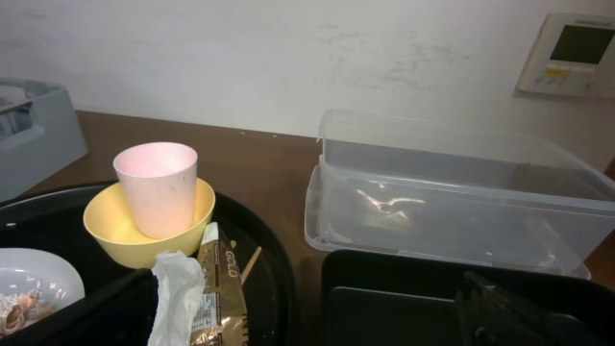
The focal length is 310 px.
**Question:** Suppose a toy car drives from the pink cup straight to the photo's right side. Does it have to cross the middle of the photo?
**Answer:** Yes.

**Question:** To get the gold-brown wrapper closer to the gripper, should someone slide it right or left in the camera image?
**Answer:** Right.

**Question:** Is `depth(the pink cup) - depth(the gold-brown wrapper)` positive or negative?
**Answer:** Positive.

